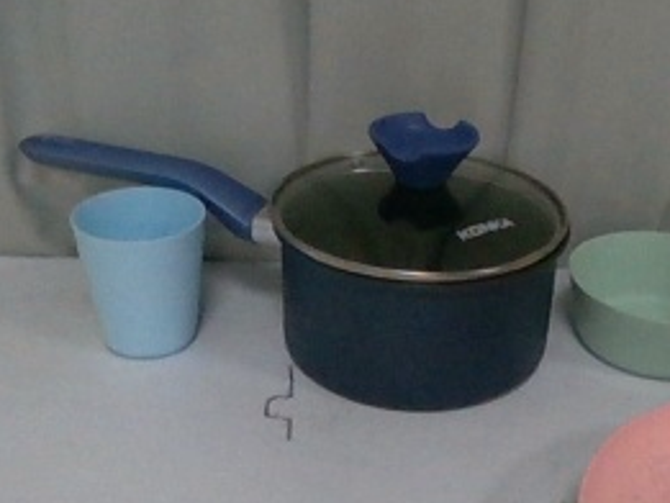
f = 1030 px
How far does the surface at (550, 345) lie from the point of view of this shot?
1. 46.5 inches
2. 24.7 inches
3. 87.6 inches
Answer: 2
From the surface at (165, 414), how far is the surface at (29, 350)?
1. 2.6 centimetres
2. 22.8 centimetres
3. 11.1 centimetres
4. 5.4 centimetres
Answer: 3
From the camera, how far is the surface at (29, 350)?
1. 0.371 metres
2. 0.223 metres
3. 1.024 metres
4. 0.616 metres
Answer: 4
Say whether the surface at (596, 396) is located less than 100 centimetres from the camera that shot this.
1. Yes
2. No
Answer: 1
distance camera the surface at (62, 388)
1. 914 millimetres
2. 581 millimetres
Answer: 2
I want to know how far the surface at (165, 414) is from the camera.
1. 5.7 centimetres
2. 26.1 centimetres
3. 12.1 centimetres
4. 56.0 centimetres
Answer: 4
